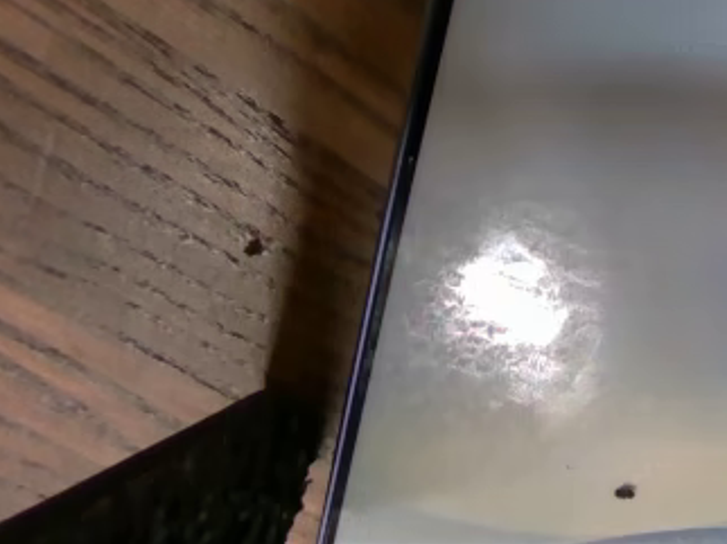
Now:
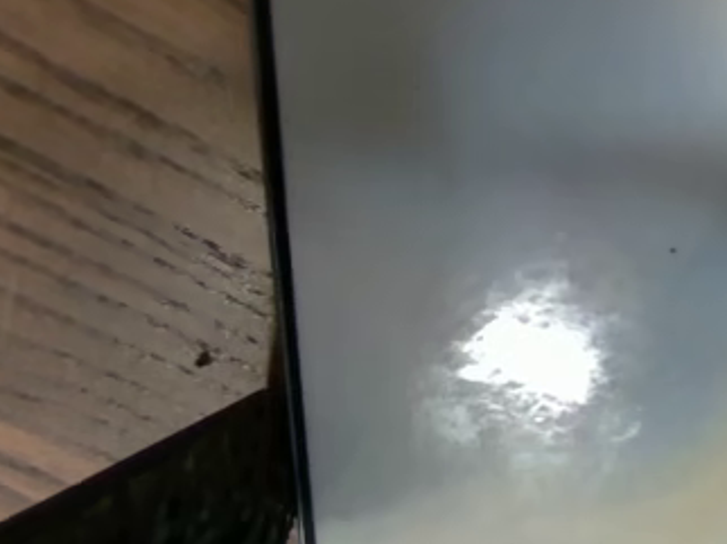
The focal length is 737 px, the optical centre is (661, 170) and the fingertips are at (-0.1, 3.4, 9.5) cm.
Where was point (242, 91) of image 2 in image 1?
out of view
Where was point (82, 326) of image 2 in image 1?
[121, 198]
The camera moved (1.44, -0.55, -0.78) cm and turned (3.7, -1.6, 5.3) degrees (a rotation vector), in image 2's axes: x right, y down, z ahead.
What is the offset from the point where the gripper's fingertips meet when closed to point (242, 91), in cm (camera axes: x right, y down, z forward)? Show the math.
In image 1: out of view, so can't triangulate
Estimated depth ≈ 7.7 cm
Right of the camera = (x − centre x) × depth / focal length = (242 − 661) × 7.7 / 737 = -4.4 cm
Down from the camera = (y − centre y) × depth / focal length = (91 − 170) × 7.7 / 737 = -0.8 cm
Offset = (right, down, depth) − fingertips = (-4.4, -0.8, 7.7) − (-0.1, 3.4, 9.5) = (-4.3, -4.2, -1.8) cm
Between the fingers? no
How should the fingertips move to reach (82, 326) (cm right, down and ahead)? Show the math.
In image 1: (121, 198)
Lens distortion: small
Without the rotation = (121, 198) rotated by (-3.7, 1.6, -5.3) degrees = (156, 293)
Parallax in x = 156 − 82 = 74 px
Pixels from centre = 156 − 661 = -505 px
Depth = (focal length × move right − pixels from centre × move ahead) / parallax = (737 × 1.44 − (-505) × (-0.78)) / 74 = (1061.28 − 393.9) / 74 = 667.38 / 74 = 9.0 cm
Right of the camera = (x − centre x) × depth / focal length = (82 − 661) × 9.0 / 737 = -7.1 cm
Down from the camera = (y − centre y) × depth / focal length = (326 − 170) × 9.0 / 737 = 1.9 cm
Offset = (right, down, depth) − fingertips = (-7.1, 1.9, 9.0) − (-0.1, 3.4, 9.5) = (-7.0, -1.5, -0.5) cm
Between the fingers? no
